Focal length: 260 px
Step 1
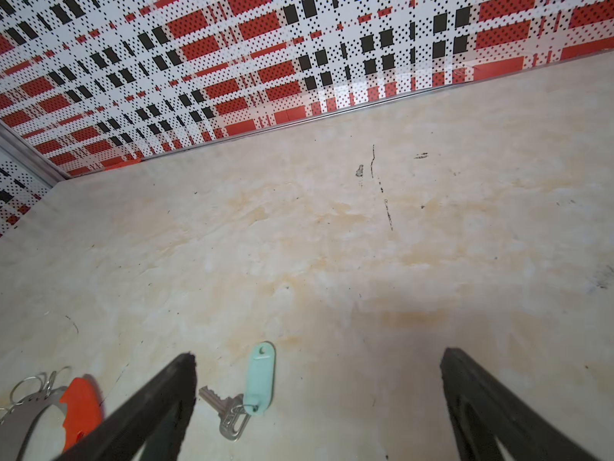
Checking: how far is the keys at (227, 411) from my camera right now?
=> Approximately 20.5 cm.
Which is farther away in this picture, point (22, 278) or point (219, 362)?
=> The more distant is point (22, 278).
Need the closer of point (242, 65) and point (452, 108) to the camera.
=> I'd say point (452, 108).
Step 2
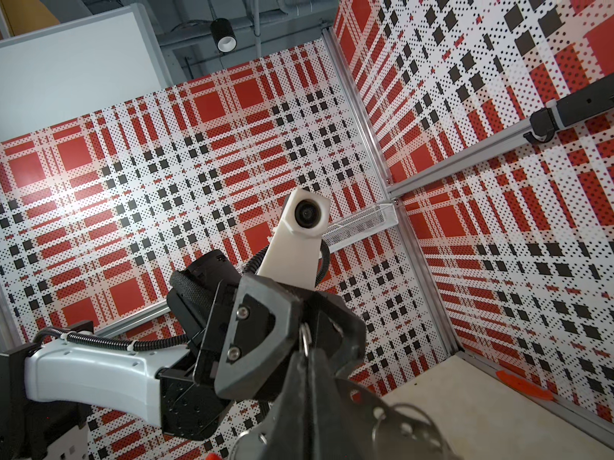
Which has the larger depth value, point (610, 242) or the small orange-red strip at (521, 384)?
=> The more distant is the small orange-red strip at (521, 384).
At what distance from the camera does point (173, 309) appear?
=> 25.6 cm.
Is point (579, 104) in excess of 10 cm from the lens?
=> yep
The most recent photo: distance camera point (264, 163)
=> Its depth is about 74.5 cm.
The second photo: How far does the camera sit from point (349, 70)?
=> The camera is 76.7 cm from point (349, 70).
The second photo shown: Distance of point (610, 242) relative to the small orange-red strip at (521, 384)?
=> Around 35.9 cm, point to point.
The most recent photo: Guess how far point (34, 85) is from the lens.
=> 70.8 cm or so.
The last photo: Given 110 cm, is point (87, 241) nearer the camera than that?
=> yep
